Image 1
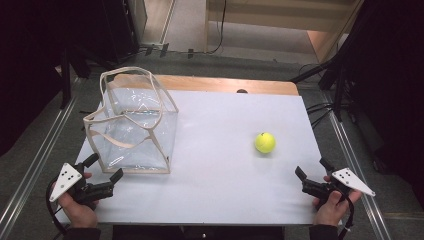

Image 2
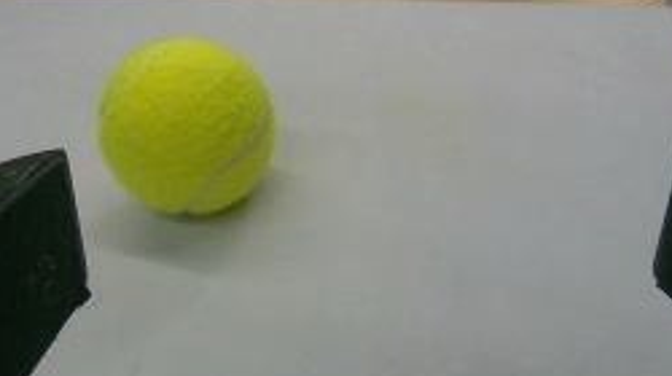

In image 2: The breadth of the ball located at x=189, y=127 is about 2.4 inches.
